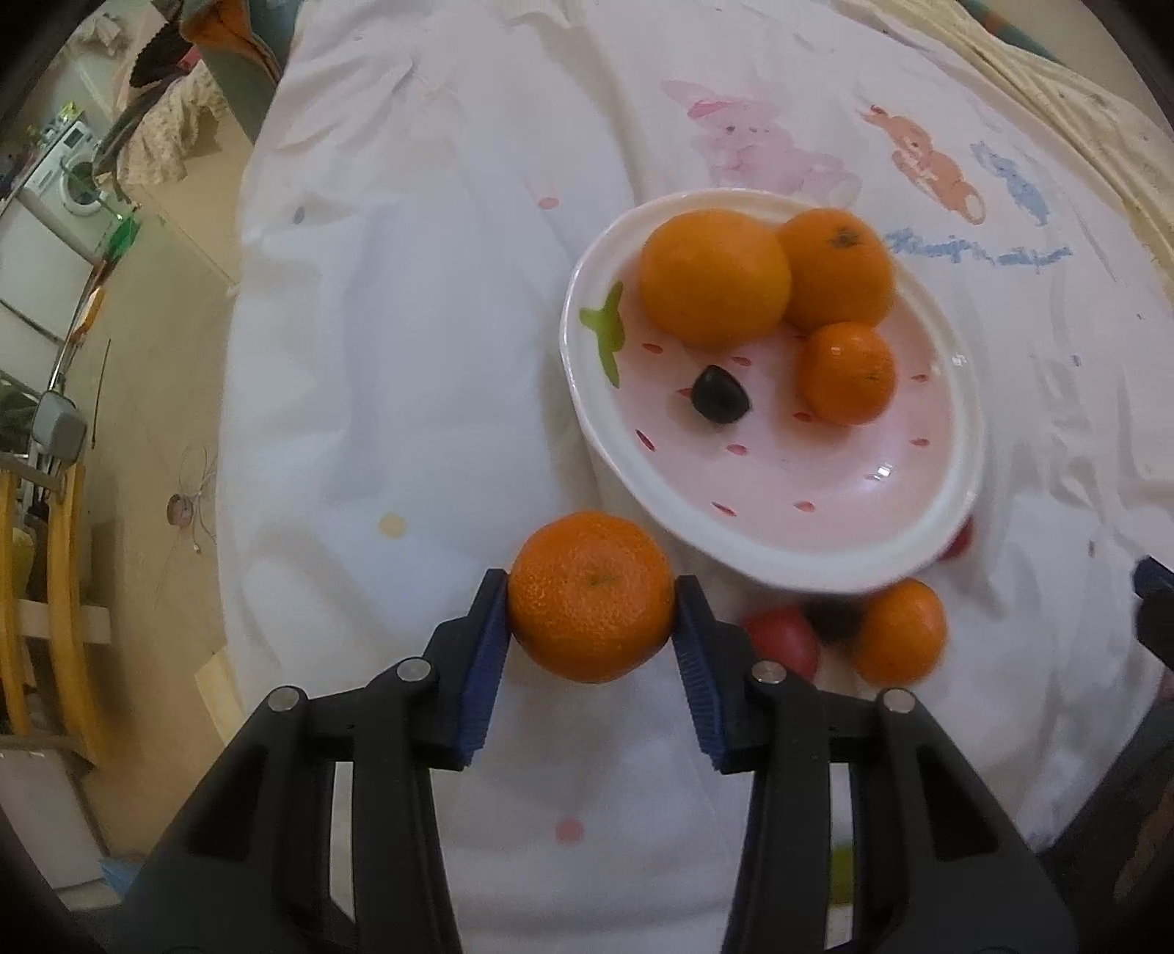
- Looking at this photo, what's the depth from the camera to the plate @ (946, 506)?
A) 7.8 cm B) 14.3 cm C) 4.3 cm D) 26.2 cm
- B)
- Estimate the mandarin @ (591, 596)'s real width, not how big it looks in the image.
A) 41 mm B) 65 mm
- A)
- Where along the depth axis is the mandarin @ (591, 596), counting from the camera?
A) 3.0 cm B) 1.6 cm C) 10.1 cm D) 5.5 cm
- C)
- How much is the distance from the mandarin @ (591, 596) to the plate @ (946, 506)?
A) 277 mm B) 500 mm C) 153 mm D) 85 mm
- C)
